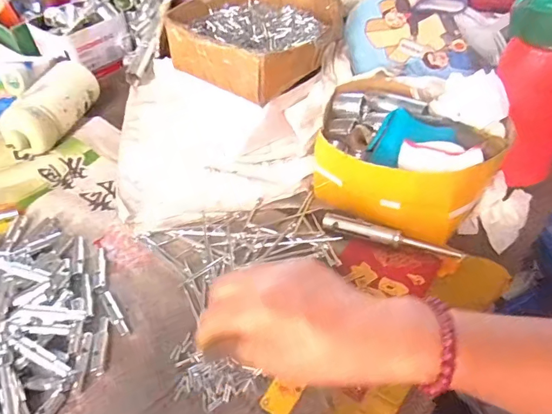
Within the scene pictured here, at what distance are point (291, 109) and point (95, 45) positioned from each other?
0.37 meters

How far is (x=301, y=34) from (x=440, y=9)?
19.6cm

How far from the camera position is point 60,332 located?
1.198 ft

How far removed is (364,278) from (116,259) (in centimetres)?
25.4

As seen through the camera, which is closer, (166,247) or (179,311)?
(179,311)

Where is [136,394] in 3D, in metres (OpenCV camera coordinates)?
(-0.113, 0.152, 0.347)

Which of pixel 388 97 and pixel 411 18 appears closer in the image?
pixel 388 97

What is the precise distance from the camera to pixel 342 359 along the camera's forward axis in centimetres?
27.2

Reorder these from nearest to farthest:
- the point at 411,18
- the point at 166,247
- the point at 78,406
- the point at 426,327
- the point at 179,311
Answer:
the point at 426,327 → the point at 78,406 → the point at 179,311 → the point at 166,247 → the point at 411,18

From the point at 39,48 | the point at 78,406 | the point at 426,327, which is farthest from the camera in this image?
the point at 39,48

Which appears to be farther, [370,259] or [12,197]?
[12,197]

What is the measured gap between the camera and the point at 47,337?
369 mm

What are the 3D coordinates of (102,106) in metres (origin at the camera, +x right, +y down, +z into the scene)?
(-0.288, -0.167, 0.709)

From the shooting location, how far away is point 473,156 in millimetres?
378

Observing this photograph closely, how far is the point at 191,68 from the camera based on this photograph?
1.627 ft

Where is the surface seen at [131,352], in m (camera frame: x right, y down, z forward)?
(-0.126, 0.127, 0.371)

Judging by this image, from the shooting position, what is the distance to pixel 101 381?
355 millimetres

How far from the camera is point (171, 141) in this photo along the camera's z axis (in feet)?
1.88

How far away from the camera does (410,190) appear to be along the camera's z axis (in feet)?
1.26

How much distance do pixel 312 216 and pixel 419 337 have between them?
0.22 m

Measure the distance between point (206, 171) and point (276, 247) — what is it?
155mm

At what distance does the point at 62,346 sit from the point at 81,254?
0.353ft

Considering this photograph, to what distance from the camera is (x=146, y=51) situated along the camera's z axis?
2.169 ft
